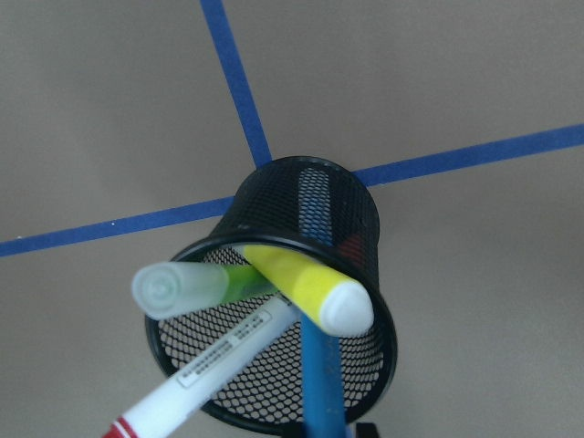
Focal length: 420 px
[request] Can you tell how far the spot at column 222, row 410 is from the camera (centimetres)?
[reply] about 16.7 cm
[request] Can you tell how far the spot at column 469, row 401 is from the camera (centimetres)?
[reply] about 26.4 cm
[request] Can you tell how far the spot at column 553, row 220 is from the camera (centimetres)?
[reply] about 20.8 cm
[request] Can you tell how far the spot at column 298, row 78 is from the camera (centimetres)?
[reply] about 20.0 cm
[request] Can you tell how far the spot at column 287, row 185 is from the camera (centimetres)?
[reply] about 18.7 cm
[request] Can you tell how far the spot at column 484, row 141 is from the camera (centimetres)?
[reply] about 19.8 cm
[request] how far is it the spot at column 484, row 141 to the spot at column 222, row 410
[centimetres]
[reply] about 16.6 cm
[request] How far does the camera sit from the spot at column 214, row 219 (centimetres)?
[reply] about 24.0 cm
